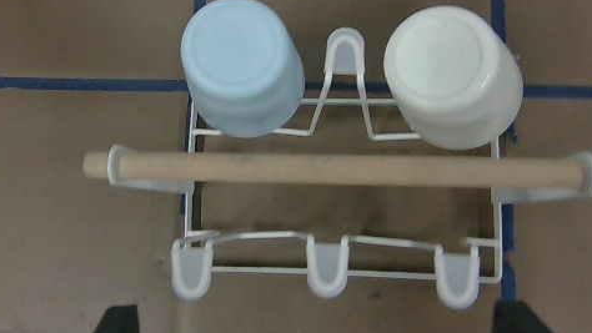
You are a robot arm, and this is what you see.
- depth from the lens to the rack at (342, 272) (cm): 27.9
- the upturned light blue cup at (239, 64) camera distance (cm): 30.3
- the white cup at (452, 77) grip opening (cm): 6.3
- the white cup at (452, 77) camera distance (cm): 29.5
